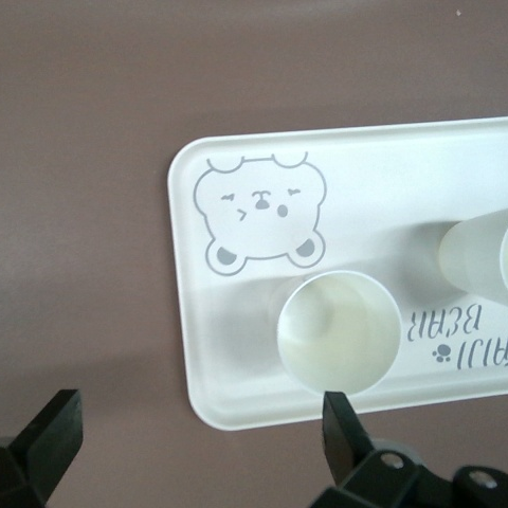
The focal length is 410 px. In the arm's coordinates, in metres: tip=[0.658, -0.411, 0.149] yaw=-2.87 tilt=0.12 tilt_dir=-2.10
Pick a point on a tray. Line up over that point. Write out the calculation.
Tray: at (270, 209)
Spot straight below the gripper: (197, 339)
Offset right in the image ~ 0.058 m
Offset up in the image ~ 0.099 m
Image right, in the arm's axes = (cos(yaw), sin(yaw)) = (cos(-2.87), sin(-2.87)) = (-0.963, -0.268)
Image up, in the arm's axes = (-sin(yaw), cos(yaw)) = (0.268, -0.963)
Move = offset right * image right + offset up * image up = 0.058 * (-0.963, -0.268) + 0.099 * (0.268, -0.963) = (-0.029, -0.111) m
Target = tip + move = (0.658, -0.411) + (-0.029, -0.111) = (0.629, -0.522) m
Length of the move = sqrt((-0.029)**2 + (-0.111)**2) = 0.115 m
Lined up already (within 0.02 m)? 0.115 >= 0.02, so no
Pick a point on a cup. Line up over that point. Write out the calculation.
Cup: at (338, 318)
Spot straight below the gripper: (197, 339)
Offset right in the image ~ 0.110 m
Offset up in the image ~ 0.013 m
Image right, in the arm's axes = (cos(yaw), sin(yaw)) = (cos(-2.87), sin(-2.87)) = (-0.963, -0.268)
Image up, in the arm's axes = (-sin(yaw), cos(yaw)) = (0.268, -0.963)
Move = offset right * image right + offset up * image up = 0.110 * (-0.963, -0.268) + 0.013 * (0.268, -0.963) = (-0.102, -0.042) m
Target = tip + move = (0.658, -0.411) + (-0.102, -0.042) = (0.556, -0.453) m
Length of the move = sqrt((-0.102)**2 + (-0.042)**2) = 0.110 m
Lined up already (within 0.02 m)? 0.110 >= 0.02, so no
